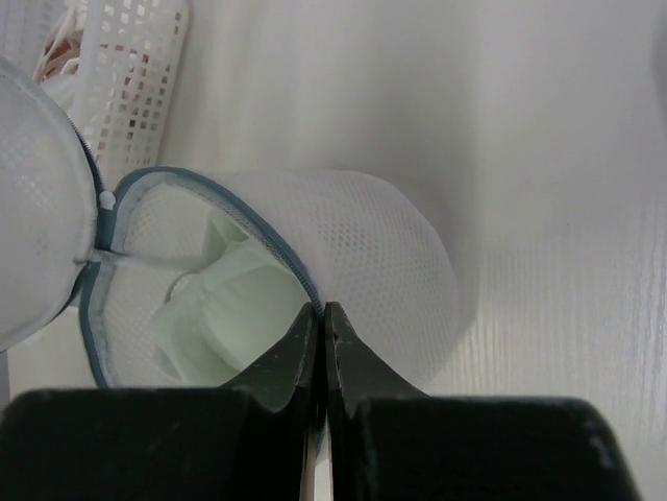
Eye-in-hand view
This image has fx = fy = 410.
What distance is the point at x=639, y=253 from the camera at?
About 21.6 cm
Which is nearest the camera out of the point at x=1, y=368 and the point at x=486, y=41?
The point at x=486, y=41
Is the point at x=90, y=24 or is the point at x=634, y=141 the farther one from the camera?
The point at x=90, y=24
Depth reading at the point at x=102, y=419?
About 3.2 cm
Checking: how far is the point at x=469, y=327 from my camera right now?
About 26.2 cm
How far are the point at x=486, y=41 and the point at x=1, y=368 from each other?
About 78.2 cm
